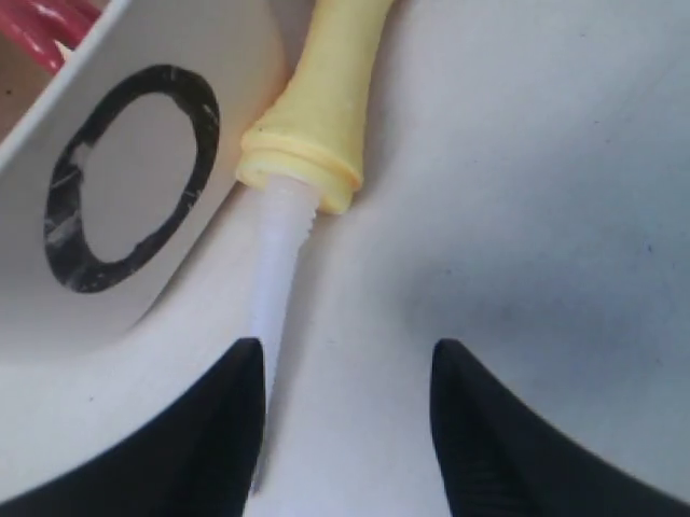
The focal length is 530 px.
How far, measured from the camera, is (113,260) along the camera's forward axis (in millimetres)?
145

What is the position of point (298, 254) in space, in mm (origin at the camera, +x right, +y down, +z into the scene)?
(-14, 6, 167)

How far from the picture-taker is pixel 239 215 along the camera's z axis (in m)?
0.19

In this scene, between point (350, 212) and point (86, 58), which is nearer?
point (86, 58)

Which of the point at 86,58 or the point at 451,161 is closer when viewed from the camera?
the point at 86,58

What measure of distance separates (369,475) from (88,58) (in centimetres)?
13.4

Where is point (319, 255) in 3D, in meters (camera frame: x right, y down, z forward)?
(-0.008, 0.007, 0.183)

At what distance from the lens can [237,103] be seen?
0.514 ft

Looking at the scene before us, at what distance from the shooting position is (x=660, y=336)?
0.518 feet

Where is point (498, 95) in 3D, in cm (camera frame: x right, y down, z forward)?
(5.5, -4.9, 18.9)

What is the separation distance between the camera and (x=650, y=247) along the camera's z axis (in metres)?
0.17

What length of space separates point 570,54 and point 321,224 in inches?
4.19

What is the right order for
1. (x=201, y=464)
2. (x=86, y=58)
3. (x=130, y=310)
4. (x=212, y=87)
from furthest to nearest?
(x=130, y=310) > (x=212, y=87) > (x=86, y=58) > (x=201, y=464)

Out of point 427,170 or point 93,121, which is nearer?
point 93,121

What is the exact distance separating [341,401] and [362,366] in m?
0.01

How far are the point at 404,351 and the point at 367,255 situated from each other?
0.03 m

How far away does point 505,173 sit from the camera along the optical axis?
18.0 cm

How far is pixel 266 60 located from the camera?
0.17 metres

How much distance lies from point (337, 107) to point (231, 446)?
4.26 inches

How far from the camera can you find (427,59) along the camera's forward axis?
198 mm

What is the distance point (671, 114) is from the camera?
177 mm

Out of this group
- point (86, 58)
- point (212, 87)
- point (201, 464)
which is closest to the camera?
point (201, 464)
